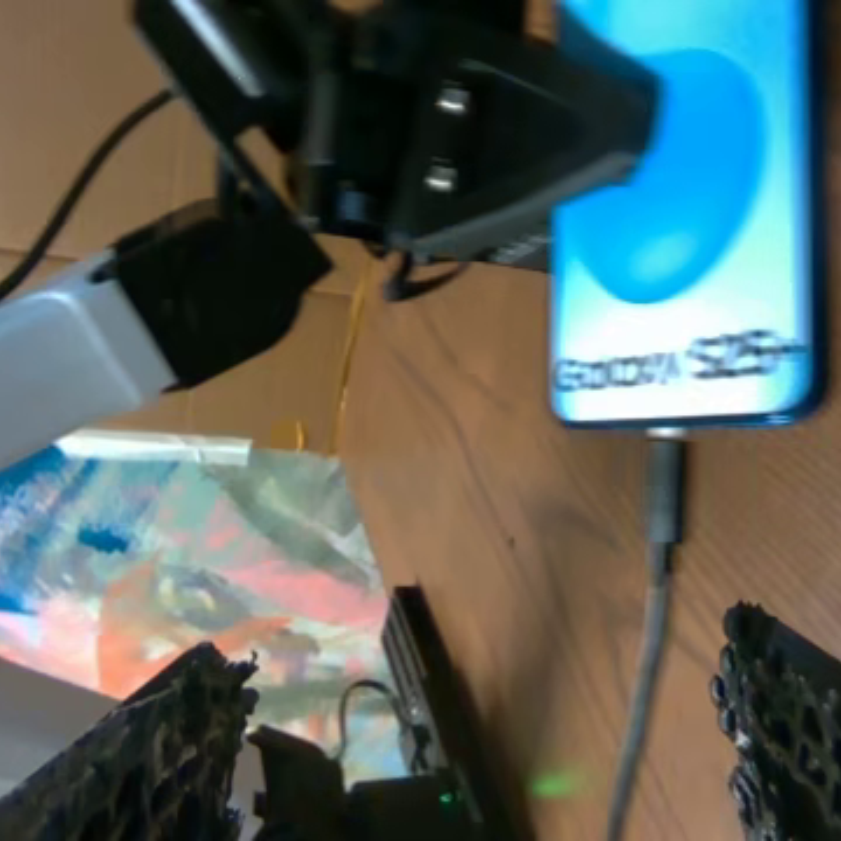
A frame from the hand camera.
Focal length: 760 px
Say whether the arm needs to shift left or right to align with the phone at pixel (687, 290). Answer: right
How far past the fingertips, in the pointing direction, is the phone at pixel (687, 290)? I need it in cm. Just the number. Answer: 8.4
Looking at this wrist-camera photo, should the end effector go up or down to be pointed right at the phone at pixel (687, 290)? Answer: up
